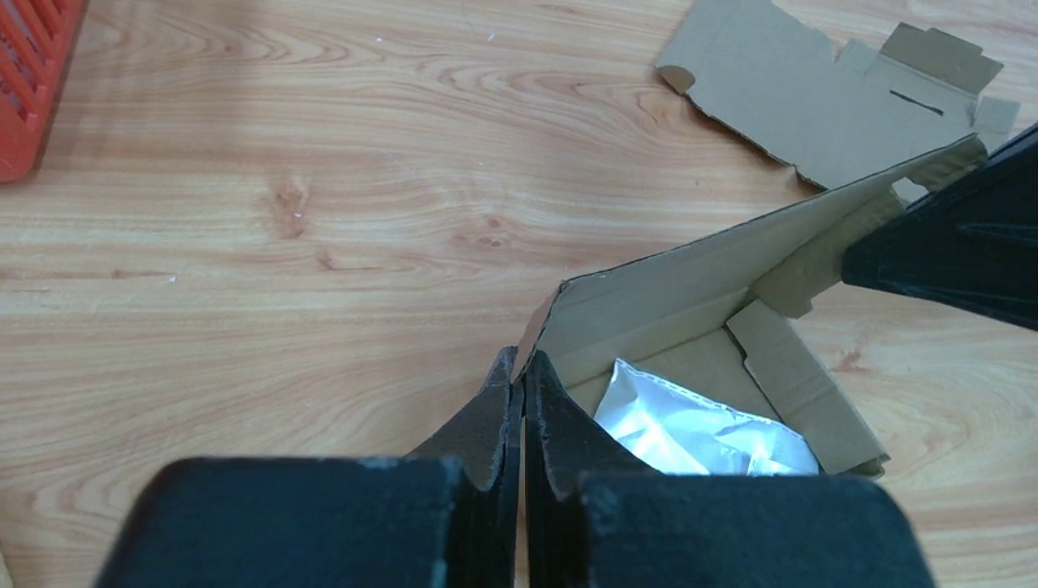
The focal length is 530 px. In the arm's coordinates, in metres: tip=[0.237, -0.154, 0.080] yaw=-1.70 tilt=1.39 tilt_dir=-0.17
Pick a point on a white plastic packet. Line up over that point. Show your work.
White plastic packet: at (689, 435)
Going straight down, the gripper lands at: (482, 426)
Error right in the picture ≈ 0.086 m
Error up in the picture ≈ -0.001 m
Picture right, in the arm's axes = (cos(yaw), sin(yaw)) = (cos(-1.70), sin(-1.70)) = (-0.129, -0.992)
Picture up, in the arm's axes = (-sin(yaw), cos(yaw)) = (0.992, -0.129)
Move = error right * picture right + error up * picture up = 0.086 * (-0.129, -0.992) + (-0.001) * (0.992, -0.129) = (-0.012, -0.085) m
New position = tip + move = (0.237, -0.154) + (-0.012, -0.085) = (0.225, -0.239) m
Distance to move = sqrt((-0.012)^2 + (-0.085)^2) = 0.086 m
Lined up before the move (within 0.02 m)? 0.086 >= 0.02, so no
